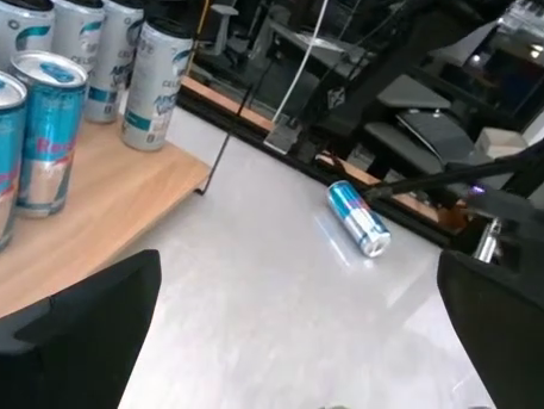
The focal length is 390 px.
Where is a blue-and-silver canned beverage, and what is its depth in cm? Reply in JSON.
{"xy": [52, 75], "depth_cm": 28.0}
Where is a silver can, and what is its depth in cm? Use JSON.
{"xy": [124, 13], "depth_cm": 42.6}
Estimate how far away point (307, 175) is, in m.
0.75
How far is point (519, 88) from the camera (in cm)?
337.7
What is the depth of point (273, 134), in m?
0.79
